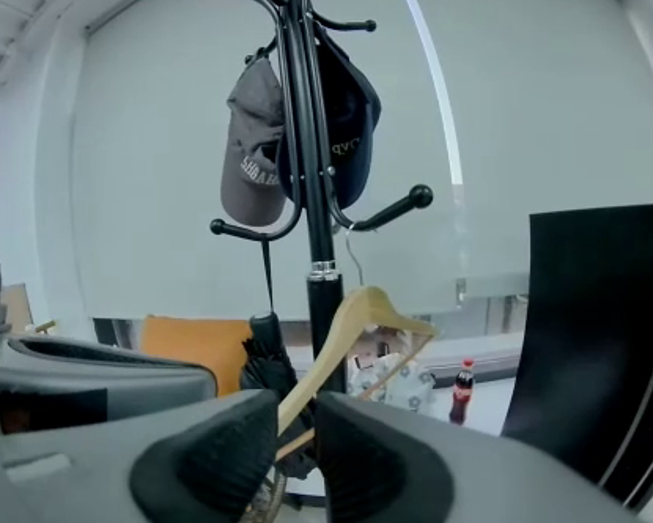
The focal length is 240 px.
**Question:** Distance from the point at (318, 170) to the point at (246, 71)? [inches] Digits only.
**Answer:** 9.2

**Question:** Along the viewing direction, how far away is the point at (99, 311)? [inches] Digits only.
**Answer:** 34.6

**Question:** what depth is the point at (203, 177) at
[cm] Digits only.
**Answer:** 77.4

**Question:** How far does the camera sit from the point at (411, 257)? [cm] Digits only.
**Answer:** 75.1

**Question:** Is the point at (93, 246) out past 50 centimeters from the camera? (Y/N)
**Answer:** Y

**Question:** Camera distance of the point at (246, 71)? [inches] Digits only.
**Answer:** 12.6

